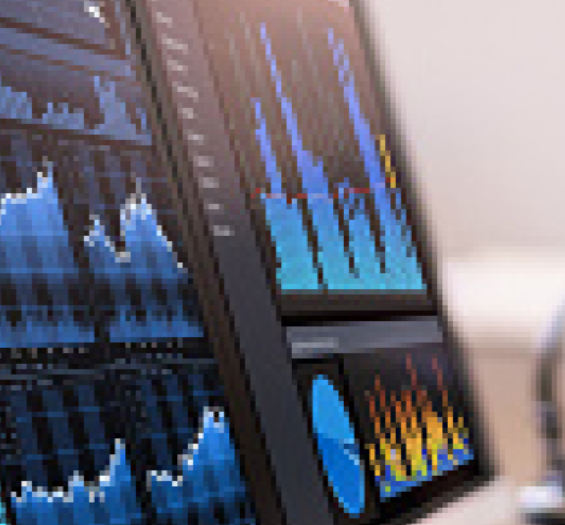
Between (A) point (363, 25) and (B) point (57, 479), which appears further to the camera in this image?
(A) point (363, 25)

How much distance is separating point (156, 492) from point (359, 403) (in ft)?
0.96

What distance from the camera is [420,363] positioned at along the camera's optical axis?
4.10ft

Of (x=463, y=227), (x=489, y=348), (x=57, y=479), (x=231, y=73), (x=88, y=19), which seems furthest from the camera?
(x=463, y=227)

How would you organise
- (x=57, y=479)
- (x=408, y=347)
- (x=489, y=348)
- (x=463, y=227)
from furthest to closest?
(x=463, y=227) > (x=489, y=348) > (x=408, y=347) > (x=57, y=479)

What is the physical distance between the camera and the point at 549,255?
383 cm

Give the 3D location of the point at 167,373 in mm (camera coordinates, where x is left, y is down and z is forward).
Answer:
(50, 48, 840)

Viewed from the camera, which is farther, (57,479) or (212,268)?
(212,268)

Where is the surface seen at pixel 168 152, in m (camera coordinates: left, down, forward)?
(0.05, -0.05, 0.91)

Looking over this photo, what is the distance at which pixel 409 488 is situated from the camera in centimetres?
118

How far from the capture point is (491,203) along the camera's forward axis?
3.87 metres

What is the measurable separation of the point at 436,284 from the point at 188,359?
54 cm

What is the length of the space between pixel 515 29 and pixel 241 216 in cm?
295

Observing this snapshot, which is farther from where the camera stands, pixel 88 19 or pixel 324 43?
pixel 324 43

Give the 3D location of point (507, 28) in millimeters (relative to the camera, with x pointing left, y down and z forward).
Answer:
(-447, -466, 3859)

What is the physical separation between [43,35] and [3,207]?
0.38 ft

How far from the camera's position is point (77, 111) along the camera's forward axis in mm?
817

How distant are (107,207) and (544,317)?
2.61 meters

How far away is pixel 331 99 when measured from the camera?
122cm

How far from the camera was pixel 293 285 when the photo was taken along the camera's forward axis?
1.03 m

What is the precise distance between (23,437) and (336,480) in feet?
1.19

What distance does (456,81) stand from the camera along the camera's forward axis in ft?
12.7

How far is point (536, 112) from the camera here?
3864 mm
